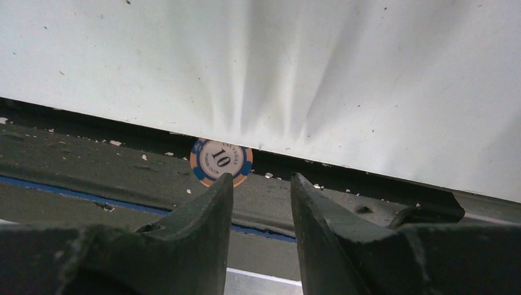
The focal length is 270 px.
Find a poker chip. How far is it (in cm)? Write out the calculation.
Position in the image: (217, 158)
Edge pixels: (190, 159), (250, 171)
Size in pixels = sqrt((250 - 190)^2 + (171 - 159)^2) = 61 px
Physical size ≈ 3.9 cm
Distance from the camera = focal length * physical size / size in pixels = 270 * 3.9 / 61 = 17.3 cm
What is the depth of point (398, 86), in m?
0.130
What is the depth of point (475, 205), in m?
0.170
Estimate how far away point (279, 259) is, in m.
0.224
